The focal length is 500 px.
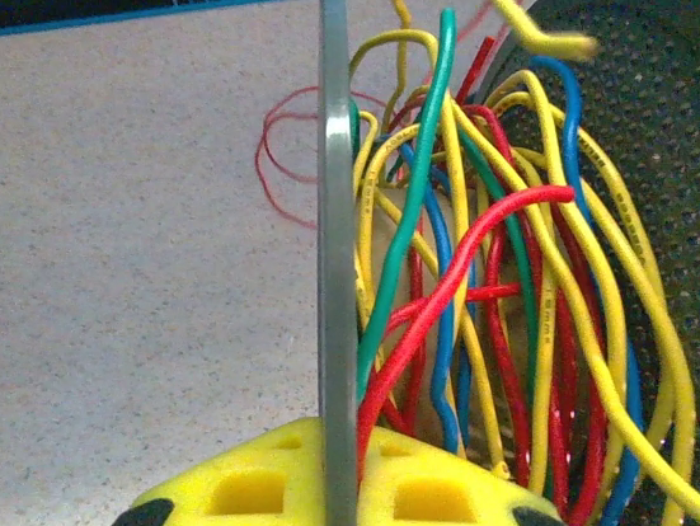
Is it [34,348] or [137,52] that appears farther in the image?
[137,52]

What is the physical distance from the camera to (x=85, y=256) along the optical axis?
0.43 metres

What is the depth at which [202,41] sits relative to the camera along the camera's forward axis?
21.45 inches

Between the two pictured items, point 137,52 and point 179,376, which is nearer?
point 179,376

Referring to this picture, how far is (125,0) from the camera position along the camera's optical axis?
0.57 m

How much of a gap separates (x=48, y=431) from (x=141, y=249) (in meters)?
0.16

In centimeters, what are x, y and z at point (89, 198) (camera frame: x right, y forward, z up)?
(-24.3, 45.2, 6.0)

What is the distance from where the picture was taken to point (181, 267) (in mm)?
426

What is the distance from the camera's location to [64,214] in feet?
1.46

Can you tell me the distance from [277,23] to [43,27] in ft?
0.88

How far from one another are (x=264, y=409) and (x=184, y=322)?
10.0 centimetres

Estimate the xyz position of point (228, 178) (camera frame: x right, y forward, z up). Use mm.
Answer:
(-116, 467, 80)

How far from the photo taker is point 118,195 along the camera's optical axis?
45.5 centimetres

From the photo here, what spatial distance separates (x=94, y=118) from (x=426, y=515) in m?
0.53

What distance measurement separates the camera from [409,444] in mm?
80

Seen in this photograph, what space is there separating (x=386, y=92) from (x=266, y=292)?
0.25m

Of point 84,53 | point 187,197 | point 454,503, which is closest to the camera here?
point 454,503

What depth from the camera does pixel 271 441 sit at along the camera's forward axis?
0.08m

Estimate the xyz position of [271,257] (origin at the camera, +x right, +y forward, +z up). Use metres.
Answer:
(-0.069, 0.433, 0.005)

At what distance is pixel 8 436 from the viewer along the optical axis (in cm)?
36.1

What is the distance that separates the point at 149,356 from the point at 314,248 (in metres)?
0.16

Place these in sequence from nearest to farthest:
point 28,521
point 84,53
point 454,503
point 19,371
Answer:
point 454,503 → point 28,521 → point 19,371 → point 84,53
